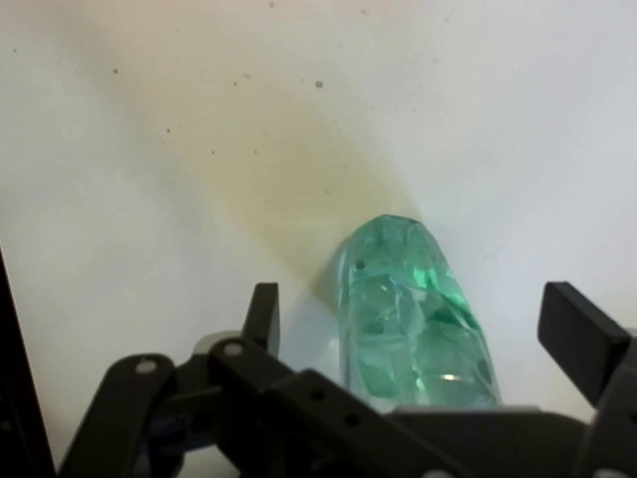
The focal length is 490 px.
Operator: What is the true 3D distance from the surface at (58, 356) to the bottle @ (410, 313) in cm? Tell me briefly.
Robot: The distance is about 19.4 centimetres.
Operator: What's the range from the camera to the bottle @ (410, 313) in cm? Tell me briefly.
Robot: About 17.6 centimetres from the camera.
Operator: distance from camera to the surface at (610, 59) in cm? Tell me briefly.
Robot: About 17.9 centimetres from the camera.
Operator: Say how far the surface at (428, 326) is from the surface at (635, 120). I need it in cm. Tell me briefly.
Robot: Close to 11.6 centimetres.
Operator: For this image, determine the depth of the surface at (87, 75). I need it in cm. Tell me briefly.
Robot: It's roughly 18.4 centimetres from the lens.
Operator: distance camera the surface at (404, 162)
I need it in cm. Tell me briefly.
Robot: Roughly 20.0 centimetres.
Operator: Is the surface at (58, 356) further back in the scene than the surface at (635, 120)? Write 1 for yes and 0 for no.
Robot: 1
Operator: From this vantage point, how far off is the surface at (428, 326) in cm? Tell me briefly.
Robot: I'd say 17.2 centimetres.
